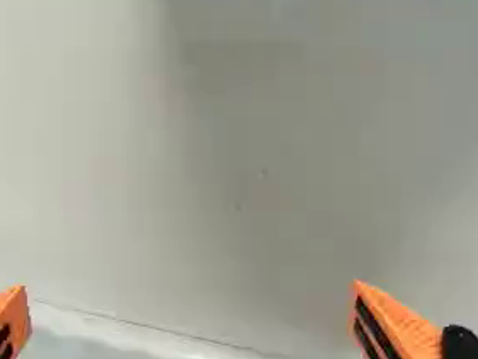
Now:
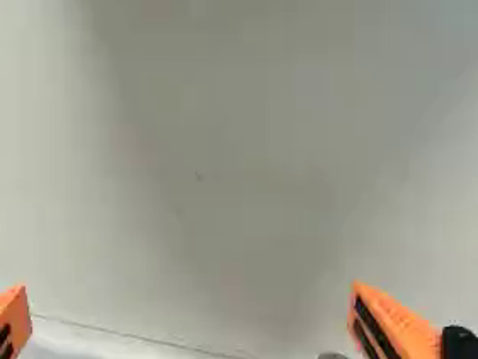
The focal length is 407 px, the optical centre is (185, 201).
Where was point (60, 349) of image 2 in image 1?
[114, 347]
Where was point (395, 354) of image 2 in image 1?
on the gripper
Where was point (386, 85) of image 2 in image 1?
[450, 82]
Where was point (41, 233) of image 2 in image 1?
[102, 229]
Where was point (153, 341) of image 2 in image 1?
[203, 339]
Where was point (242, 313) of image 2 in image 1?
[295, 311]
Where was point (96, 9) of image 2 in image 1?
[177, 14]
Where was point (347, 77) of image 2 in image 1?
[412, 75]
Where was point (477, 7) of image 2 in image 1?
out of view
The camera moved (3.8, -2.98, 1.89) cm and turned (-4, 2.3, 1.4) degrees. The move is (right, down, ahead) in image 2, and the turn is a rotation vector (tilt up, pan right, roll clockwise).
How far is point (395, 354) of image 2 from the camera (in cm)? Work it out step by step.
In image 1: it moves with the camera, so can't triangulate
Estimated depth ≈ 13.9 cm
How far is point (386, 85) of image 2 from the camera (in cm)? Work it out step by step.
In image 1: (450, 82)
Lens distortion: small
Without the rotation = (450, 82) rotated by (4, -2.3, -1.4) degrees = (430, 48)
Parallax in x = 430 - 386 = 44 px
Pixels from centre = 430 - 185 = 245 px
Depth = (focal length * move right - pixels from centre * move ahead) / parallax = (407 * 3.8 - 245 * 1.89) / 44 = (1546.6 - 463.05) / 44 = 1083.55 / 44 = 24.6 cm
